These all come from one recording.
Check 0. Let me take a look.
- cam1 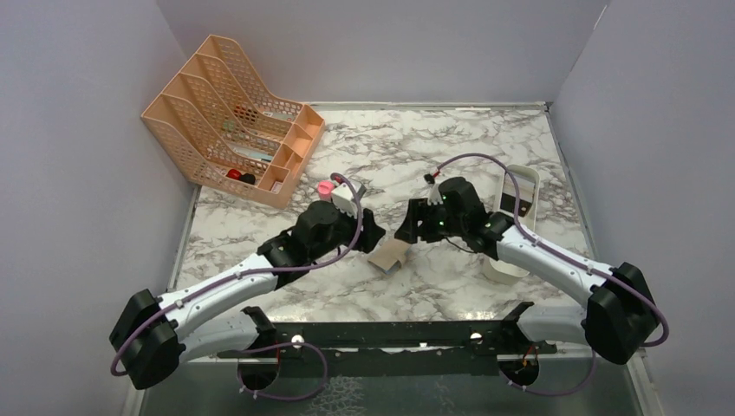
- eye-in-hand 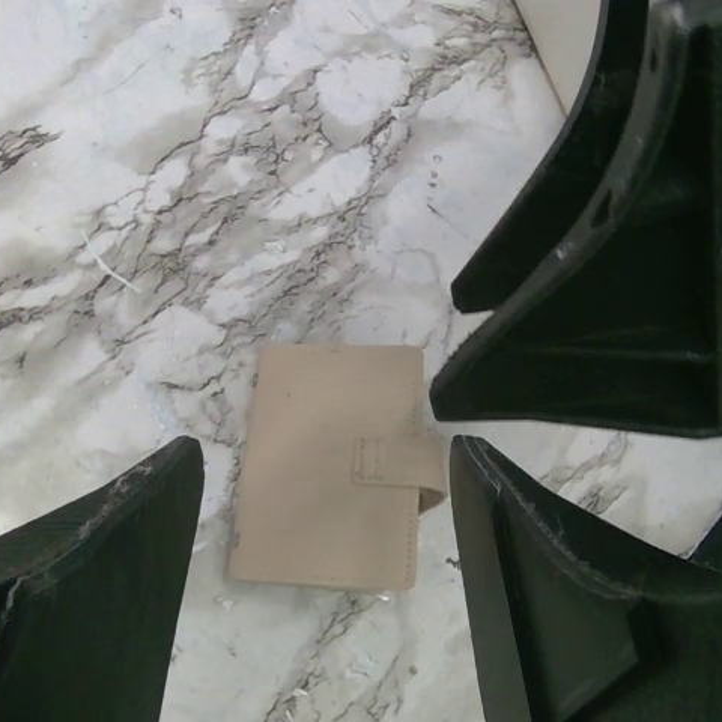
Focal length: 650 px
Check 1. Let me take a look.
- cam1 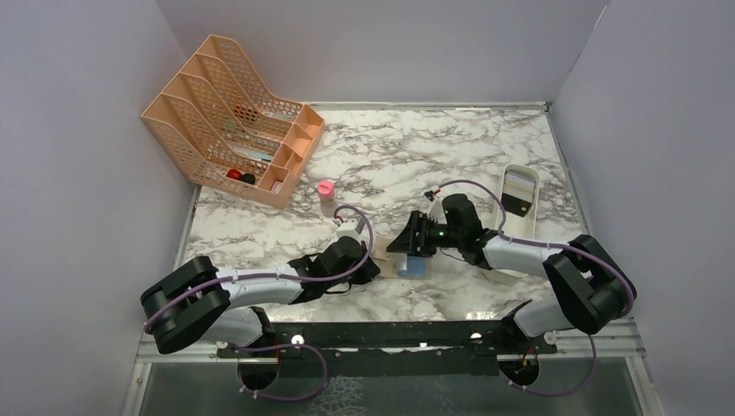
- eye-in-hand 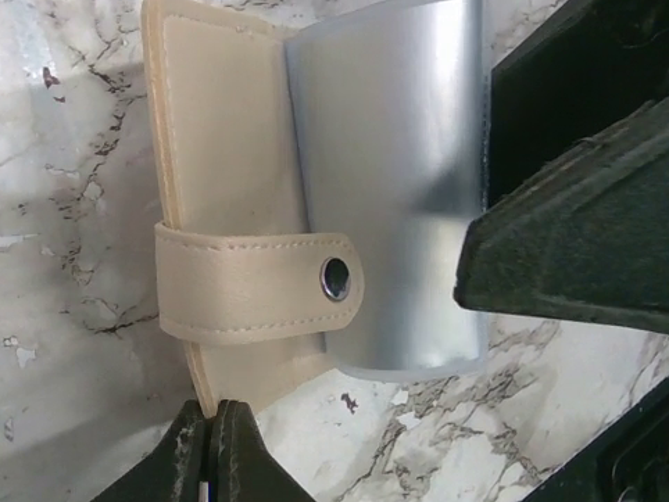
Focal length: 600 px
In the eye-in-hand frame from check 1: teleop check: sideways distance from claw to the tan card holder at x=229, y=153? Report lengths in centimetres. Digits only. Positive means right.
0.4
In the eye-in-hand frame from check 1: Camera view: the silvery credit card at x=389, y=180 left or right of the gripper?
right
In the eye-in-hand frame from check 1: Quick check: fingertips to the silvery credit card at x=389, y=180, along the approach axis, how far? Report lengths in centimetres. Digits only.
2.5
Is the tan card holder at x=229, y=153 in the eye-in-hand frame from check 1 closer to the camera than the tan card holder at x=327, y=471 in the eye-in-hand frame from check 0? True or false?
true
